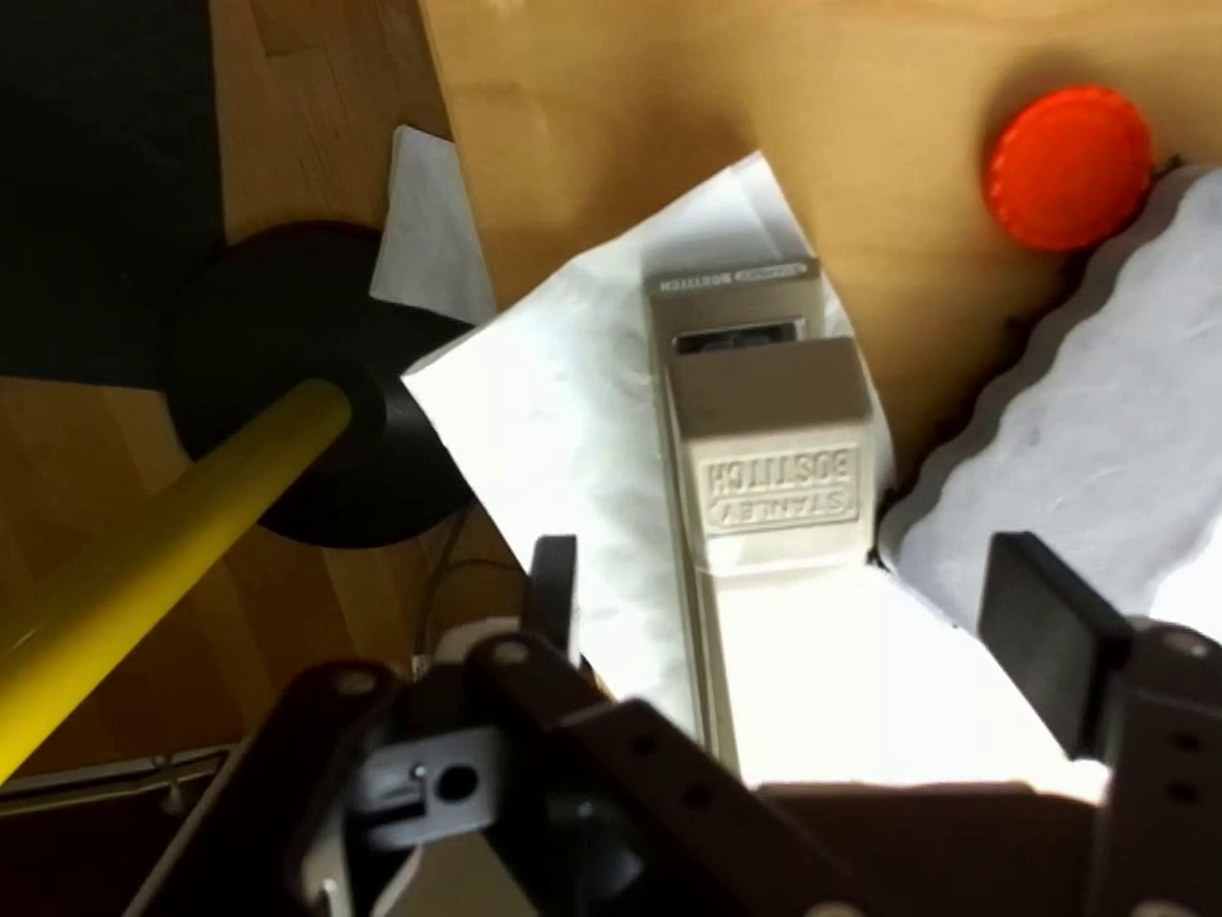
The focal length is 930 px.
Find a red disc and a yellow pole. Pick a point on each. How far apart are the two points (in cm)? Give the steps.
Red disc: pixel (1072, 168), depth ≈ 18.5 cm
Yellow pole: pixel (75, 636), depth ≈ 50.4 cm
Difference in the image plane ≈ 40.9 cm
Depth difference = 50.4 - 18.5 = 31.9 cm
Distance = √(difference in the image plane² + depth difference²) = √(40.9² + 31.9²) = 51.9 cm
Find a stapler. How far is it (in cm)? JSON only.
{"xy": [774, 473], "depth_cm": 15.4}
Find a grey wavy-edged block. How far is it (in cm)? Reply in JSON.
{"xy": [1119, 382], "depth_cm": 18.3}
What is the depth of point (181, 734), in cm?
116.5
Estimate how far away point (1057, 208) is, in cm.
18.7
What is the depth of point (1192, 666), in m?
0.114
